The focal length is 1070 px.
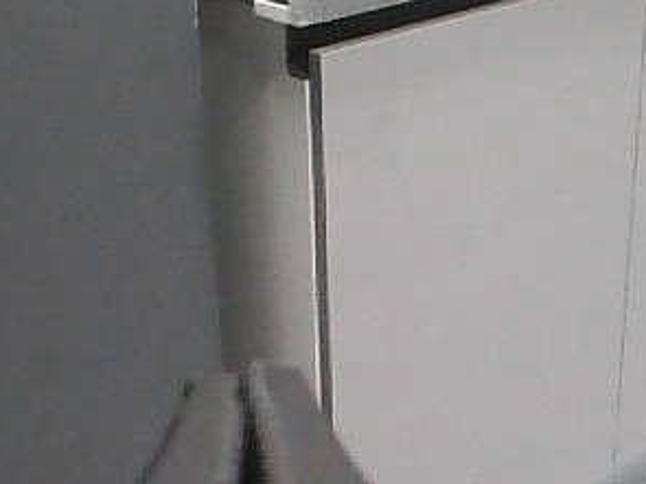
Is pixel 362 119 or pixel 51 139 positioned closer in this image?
pixel 51 139

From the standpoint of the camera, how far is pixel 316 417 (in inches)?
3.54

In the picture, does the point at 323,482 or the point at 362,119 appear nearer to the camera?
the point at 323,482

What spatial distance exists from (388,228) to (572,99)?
10.64 inches

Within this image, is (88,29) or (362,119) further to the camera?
(362,119)

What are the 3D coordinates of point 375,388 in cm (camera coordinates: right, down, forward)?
(5.0, 14.0, 105.4)

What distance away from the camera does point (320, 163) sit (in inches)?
36.58

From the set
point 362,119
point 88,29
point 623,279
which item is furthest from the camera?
point 623,279

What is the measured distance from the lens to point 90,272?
800mm

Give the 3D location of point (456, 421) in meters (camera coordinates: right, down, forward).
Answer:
(0.138, 0.185, 1.153)

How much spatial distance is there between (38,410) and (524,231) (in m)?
0.558

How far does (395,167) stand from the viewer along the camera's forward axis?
3.243ft

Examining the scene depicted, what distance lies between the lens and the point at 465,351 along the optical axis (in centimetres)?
112.8

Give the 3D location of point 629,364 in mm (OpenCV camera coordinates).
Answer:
(370, 146, 1355)

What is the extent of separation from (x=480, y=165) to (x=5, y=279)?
503mm

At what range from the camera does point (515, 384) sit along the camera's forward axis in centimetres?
120.5

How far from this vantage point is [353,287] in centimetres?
99.6

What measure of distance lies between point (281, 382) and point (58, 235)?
0.700 metres

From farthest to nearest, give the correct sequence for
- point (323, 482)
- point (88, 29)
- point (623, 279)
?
point (623, 279)
point (88, 29)
point (323, 482)

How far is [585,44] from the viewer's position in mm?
1116

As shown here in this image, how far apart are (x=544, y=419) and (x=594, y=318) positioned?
0.129m

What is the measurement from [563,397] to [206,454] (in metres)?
1.239

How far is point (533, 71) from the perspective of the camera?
3.517 ft
